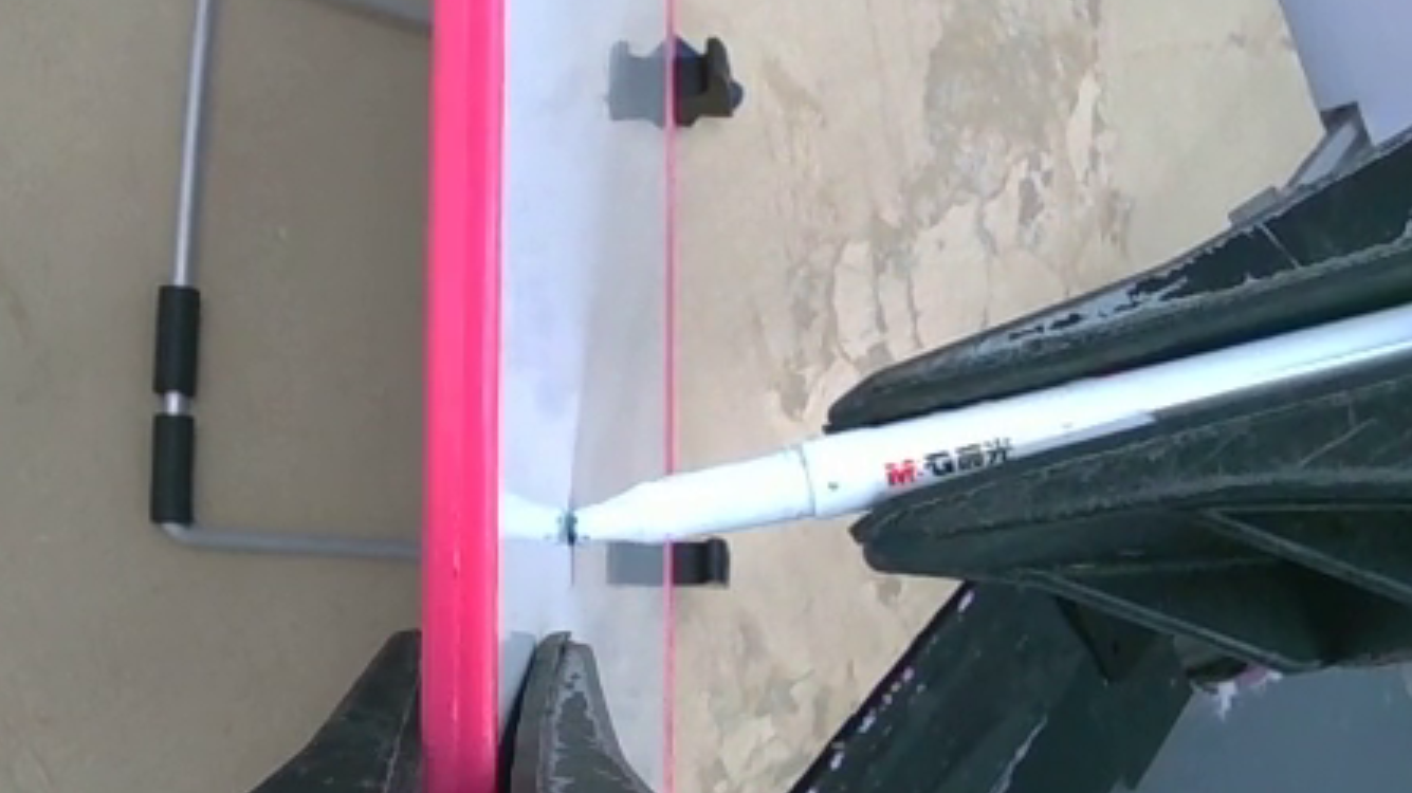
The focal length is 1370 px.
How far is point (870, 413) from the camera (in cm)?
17.6
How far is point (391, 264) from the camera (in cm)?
39.0
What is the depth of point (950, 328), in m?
0.54
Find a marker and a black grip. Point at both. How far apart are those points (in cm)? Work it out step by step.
Marker: at (829, 477), depth ~ 16.8 cm
Black grip: at (176, 432), depth ~ 34.2 cm
Offset across the image ~ 12.9 cm
Depth offset = 34.2 - 16.8 = 17.4 cm
Distance = sqrt(offset across the image**2 + depth offset**2) = sqrt(12.9**2 + 17.4**2) = 21.7 cm
